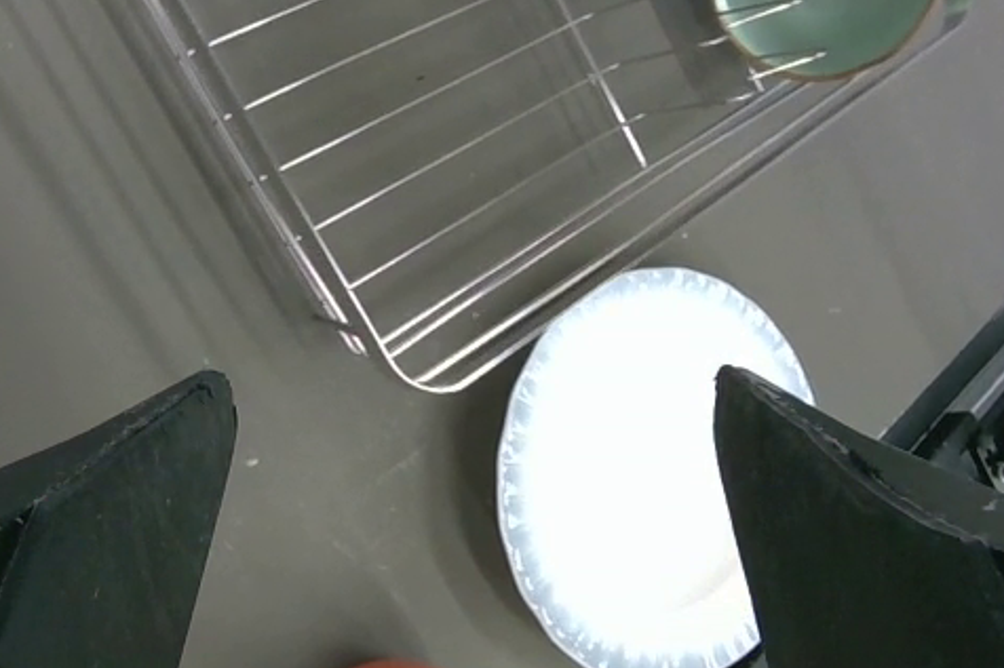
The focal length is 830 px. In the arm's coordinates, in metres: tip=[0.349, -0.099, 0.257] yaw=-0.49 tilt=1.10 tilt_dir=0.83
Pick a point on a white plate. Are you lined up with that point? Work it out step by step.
White plate: pixel (614, 519)
Going straight down, the gripper lands at: (240, 409)
Offset right in the image ~ 0.197 m
Offset up in the image ~ -0.056 m
Image right, in the arm's axes = (cos(yaw), sin(yaw)) = (cos(-0.49), sin(-0.49)) = (0.882, -0.471)
Image up, in the arm's axes = (-sin(yaw), cos(yaw)) = (0.471, 0.882)
Move = offset right * image right + offset up * image up = 0.197 * (0.882, -0.471) + (-0.056) * (0.471, 0.882) = (0.147, -0.142) m
Goal = tip + move = (0.349, -0.099) + (0.147, -0.142) = (0.496, -0.241) m
Distance to move = sqrt(0.147**2 + (-0.142)**2) = 0.204 m
Lined up (within 0.02 m)? 0.204 >= 0.02, so no
